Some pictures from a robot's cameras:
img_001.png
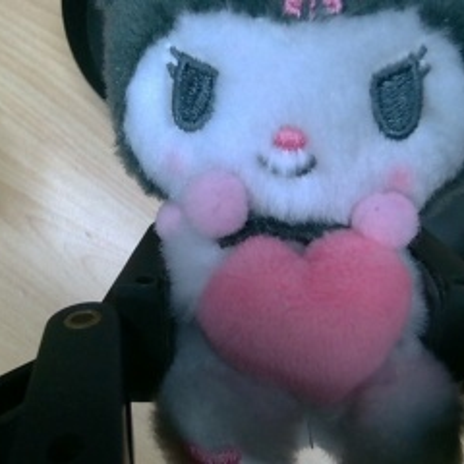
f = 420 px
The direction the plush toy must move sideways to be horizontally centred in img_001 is left.
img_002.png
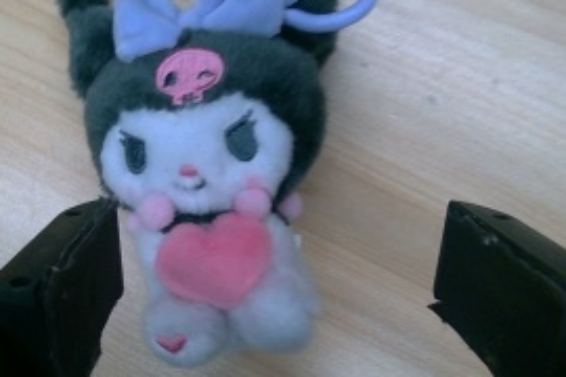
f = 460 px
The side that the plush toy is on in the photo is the left.
